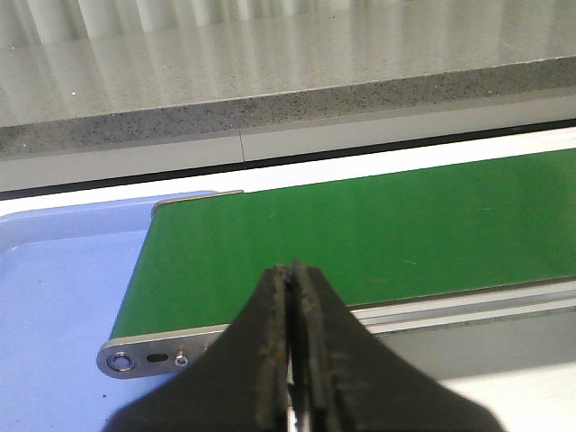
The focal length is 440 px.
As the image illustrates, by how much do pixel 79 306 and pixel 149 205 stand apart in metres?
0.12

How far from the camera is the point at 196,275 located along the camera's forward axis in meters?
0.29

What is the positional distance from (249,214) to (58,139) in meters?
0.32

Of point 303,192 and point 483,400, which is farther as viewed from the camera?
point 303,192

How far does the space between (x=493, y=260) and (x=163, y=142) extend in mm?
404

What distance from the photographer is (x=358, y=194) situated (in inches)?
13.87

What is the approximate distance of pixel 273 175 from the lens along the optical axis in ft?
1.76

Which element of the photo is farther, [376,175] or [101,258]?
[101,258]

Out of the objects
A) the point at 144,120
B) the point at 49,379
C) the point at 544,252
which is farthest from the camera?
the point at 144,120

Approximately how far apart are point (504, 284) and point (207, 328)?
0.17 m

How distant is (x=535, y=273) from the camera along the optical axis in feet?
0.85

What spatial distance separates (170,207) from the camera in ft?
1.20

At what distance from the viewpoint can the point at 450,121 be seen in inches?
22.15

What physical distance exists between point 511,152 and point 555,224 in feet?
0.82

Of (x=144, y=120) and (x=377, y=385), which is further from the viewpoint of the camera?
(x=144, y=120)

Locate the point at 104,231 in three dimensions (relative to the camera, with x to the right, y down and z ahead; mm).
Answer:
(-190, 37, 458)

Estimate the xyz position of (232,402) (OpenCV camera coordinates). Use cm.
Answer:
(-0.8, 2.9, 6.2)

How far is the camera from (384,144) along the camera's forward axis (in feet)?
1.88

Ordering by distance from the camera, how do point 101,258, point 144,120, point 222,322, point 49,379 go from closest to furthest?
point 222,322 → point 49,379 → point 101,258 → point 144,120

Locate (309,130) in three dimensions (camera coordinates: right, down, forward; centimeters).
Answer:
(2.5, -8.3, 55.2)

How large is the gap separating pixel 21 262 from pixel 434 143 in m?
0.49

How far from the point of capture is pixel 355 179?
0.37 meters

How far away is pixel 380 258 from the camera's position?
0.28 metres
